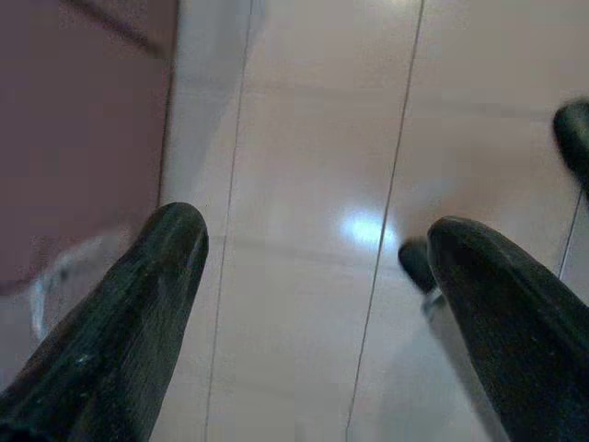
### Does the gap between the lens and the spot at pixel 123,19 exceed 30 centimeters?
Yes.

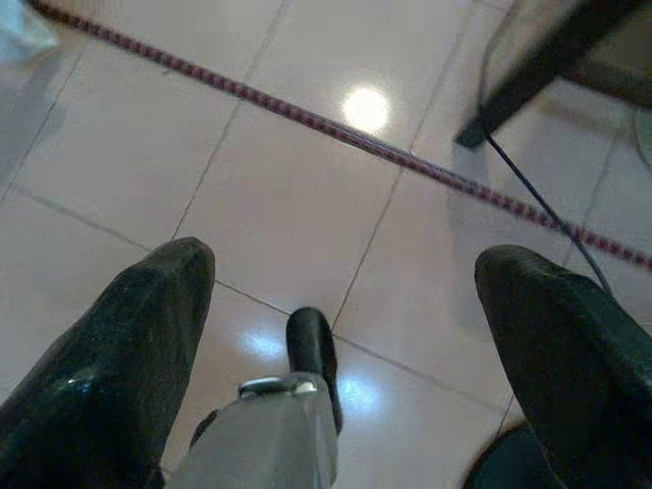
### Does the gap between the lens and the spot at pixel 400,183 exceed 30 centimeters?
Yes.

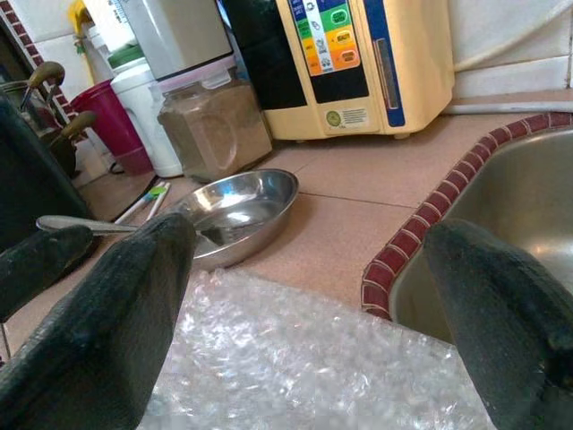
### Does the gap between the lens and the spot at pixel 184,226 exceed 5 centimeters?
Yes.

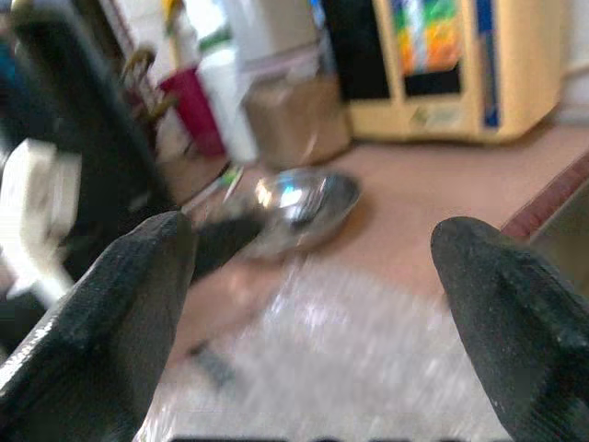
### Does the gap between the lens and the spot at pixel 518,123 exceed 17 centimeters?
Yes.

